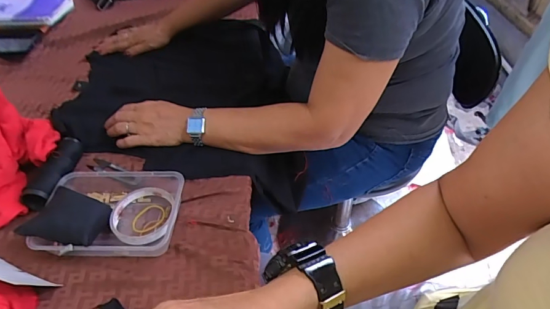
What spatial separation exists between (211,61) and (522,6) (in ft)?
6.446

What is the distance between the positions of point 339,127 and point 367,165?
17.8 centimetres

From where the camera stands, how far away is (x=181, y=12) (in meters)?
0.818

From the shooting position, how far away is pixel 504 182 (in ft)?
0.895

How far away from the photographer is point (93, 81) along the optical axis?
72.9cm

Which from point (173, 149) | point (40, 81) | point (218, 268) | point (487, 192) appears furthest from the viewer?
point (40, 81)

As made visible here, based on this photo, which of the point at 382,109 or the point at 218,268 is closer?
the point at 218,268

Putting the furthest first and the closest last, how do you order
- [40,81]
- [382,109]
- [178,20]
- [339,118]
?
1. [178,20]
2. [40,81]
3. [382,109]
4. [339,118]

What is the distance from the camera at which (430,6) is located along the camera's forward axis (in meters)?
0.495

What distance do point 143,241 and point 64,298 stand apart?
10.5 cm

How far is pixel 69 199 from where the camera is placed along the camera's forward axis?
481mm

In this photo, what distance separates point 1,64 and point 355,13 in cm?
71.0

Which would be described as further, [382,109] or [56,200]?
[382,109]

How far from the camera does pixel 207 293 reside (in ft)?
1.435

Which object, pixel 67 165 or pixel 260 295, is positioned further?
pixel 67 165

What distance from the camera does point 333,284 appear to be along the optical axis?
0.282m

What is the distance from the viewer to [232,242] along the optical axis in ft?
1.569

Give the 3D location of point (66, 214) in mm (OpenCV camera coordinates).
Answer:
(-262, 75, 466)

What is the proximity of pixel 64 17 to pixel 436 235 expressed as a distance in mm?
928

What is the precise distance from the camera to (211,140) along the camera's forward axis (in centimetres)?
57.8

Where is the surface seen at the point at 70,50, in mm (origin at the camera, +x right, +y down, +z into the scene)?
(-443, -226, 804)

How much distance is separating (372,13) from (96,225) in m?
0.443

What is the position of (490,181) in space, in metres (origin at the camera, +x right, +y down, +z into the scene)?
(0.165, 0.021, 0.285)
